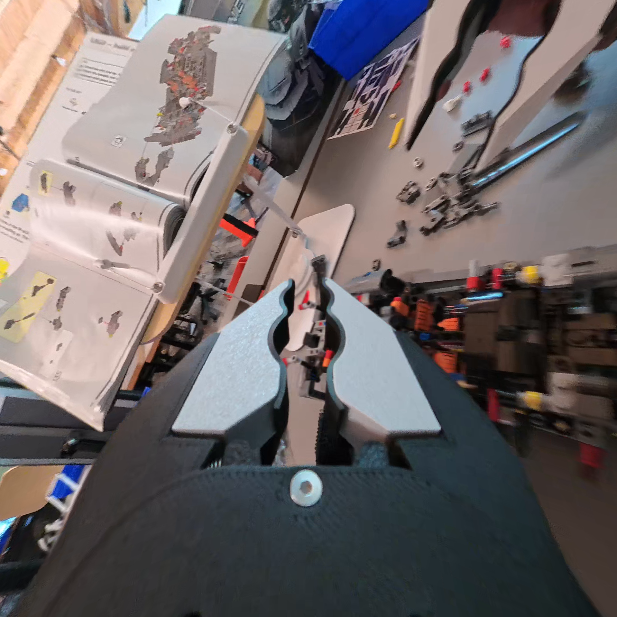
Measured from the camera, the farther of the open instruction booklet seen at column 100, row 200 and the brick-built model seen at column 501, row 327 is the open instruction booklet.
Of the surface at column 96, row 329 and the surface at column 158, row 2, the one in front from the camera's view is the surface at column 96, row 329.
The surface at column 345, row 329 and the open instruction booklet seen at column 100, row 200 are 32 cm apart.
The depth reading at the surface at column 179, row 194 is 28 cm.
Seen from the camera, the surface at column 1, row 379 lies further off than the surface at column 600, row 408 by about 38 cm.
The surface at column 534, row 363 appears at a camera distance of 12 cm.
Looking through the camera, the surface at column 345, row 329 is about 10 cm away.
